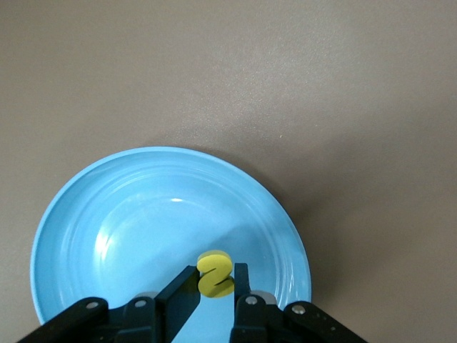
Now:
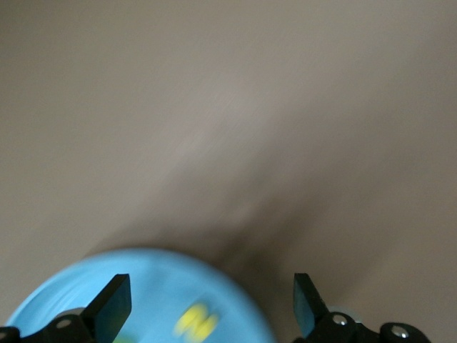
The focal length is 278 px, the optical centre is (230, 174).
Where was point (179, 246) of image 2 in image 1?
[231, 158]
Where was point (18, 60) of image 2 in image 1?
out of view
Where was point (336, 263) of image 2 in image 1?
[392, 209]
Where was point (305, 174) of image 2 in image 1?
[382, 107]
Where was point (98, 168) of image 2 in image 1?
[162, 61]
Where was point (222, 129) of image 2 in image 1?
[302, 40]
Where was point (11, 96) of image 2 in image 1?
out of view
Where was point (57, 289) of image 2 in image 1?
[105, 174]
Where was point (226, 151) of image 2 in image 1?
[301, 66]
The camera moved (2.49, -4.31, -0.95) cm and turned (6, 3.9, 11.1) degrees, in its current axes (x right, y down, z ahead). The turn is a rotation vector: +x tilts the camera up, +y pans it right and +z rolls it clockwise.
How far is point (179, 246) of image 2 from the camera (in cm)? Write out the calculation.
Same point in image 1: (231, 158)
Lens distortion: small
With the camera's turn undone = (231, 158) rotated by (-6, -3.9, -11.1) degrees = (212, 189)
Disparity in y = 189 − 246 = -57 px
Pixels from centre = 189 − 174 = 15 px
Depth = (focal length × move down − pixels from centre × move ahead) ÷ disparity = (278 × (-4.31) − 15 × (-0.95)) ÷ (-57) = (-1198.18 − (-14.25)) ÷ (-57) = -1183.93 ÷ (-57) = 20.8 cm
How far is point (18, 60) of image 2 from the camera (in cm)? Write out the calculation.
Same point in image 1: out of view, so can't triangulate
Depth ≈ 20.3 cm
